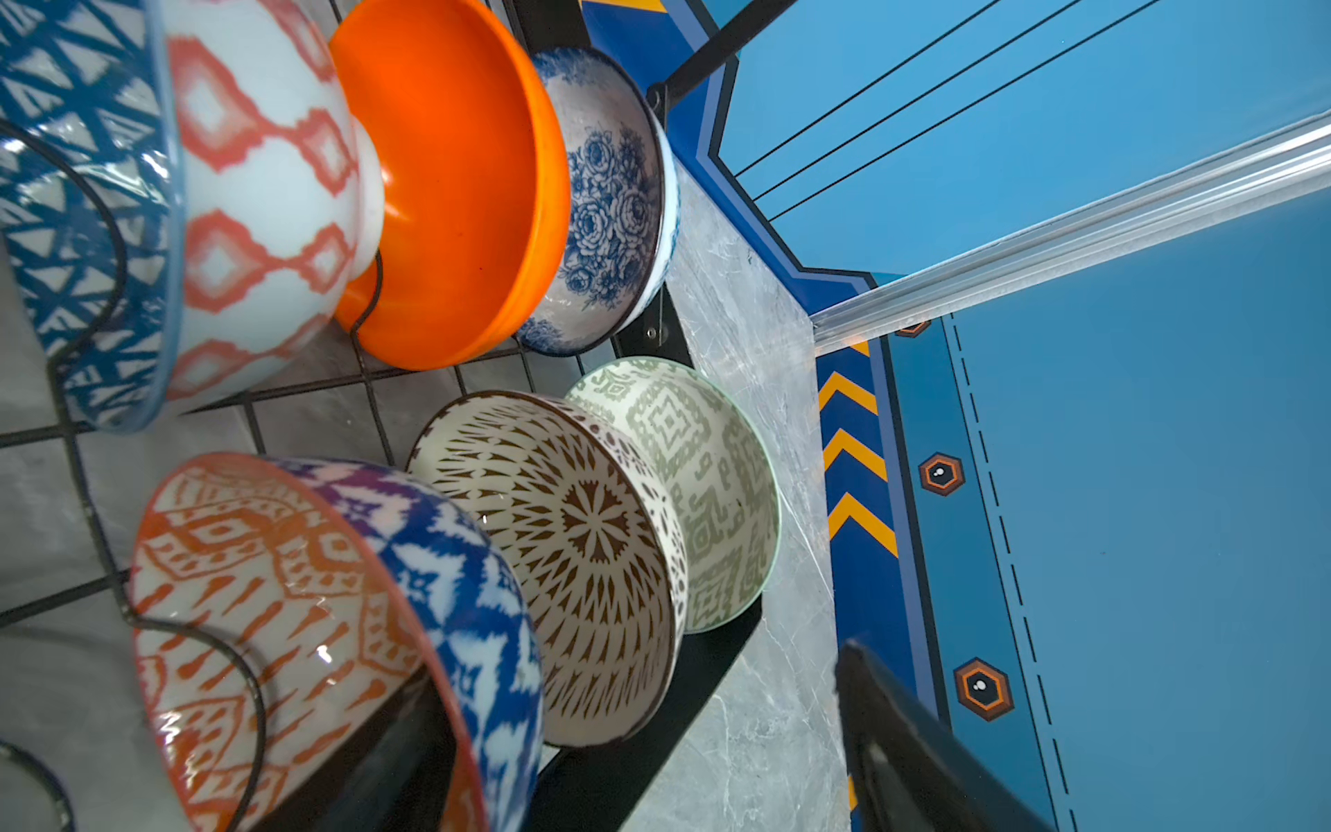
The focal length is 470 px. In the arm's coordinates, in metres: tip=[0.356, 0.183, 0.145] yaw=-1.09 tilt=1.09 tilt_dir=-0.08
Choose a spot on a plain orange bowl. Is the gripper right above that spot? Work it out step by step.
Plain orange bowl: pixel (437, 73)
Spot straight below the gripper: (395, 639)
Error right in the picture ≈ -0.047 m (measured in the arm's xy plane; from this camera angle, the point appears right of the landing spot)
Error up in the picture ≈ 0.167 m
Picture right, in the arm's axes = (cos(yaw), sin(yaw)) = (cos(-1.09), sin(-1.09)) = (0.462, -0.887)
Picture up, in the arm's axes = (-sin(yaw), cos(yaw)) = (0.887, 0.462)
Move = error right × picture right + error up × picture up = -0.047 × (0.462, -0.887) + 0.167 × (0.887, 0.462) = (0.126, 0.119) m
Goal = tip + move = (0.356, 0.183) + (0.126, 0.119) = (0.482, 0.302) m
Length of the move = √(0.126² + 0.119²) = 0.173 m
Lined up (within 0.02 m)? 0.173 ≥ 0.02, so no
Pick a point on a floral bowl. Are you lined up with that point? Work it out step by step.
Floral bowl: pixel (566, 498)
Spot straight below the gripper: (395, 639)
Error right in the picture ≈ 0.041 m
Error up in the picture ≈ 0.051 m
Picture right, in the arm's axes = (cos(yaw), sin(yaw)) = (cos(-1.09), sin(-1.09)) = (0.462, -0.887)
Picture up, in the arm's axes = (-sin(yaw), cos(yaw)) = (0.887, 0.462)
Move = error right × picture right + error up × picture up = 0.041 × (0.462, -0.887) + 0.051 × (0.887, 0.462) = (0.064, -0.013) m
Goal = tip + move = (0.356, 0.183) + (0.064, -0.013) = (0.420, 0.170) m
Length of the move = √(0.064² + (-0.013)²) = 0.065 m
Lined up (within 0.02 m)? 0.065 ≥ 0.02, so no
